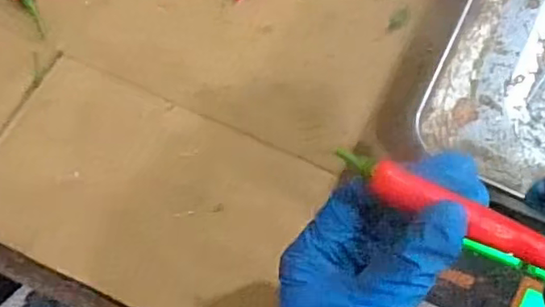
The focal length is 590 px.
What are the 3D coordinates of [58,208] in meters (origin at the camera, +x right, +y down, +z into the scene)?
(-0.153, 0.039, 0.501)

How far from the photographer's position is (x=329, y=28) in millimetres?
506

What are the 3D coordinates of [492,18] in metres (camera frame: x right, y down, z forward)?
(0.147, -0.091, 0.372)

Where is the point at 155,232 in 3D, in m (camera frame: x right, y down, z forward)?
(-0.082, 0.058, 0.486)

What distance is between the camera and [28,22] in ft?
1.827

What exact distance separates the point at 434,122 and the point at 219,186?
19.6 cm

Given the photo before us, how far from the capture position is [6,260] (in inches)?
20.13

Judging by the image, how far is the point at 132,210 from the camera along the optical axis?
49.3 centimetres

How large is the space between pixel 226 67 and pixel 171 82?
4.5cm

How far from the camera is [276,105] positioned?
49.8 cm

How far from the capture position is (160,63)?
0.523 meters

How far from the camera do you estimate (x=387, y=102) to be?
0.480m

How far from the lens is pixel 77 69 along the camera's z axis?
537mm

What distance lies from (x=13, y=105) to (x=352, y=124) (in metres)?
0.269

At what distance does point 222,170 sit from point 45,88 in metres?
0.163

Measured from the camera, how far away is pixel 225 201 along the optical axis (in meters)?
0.489
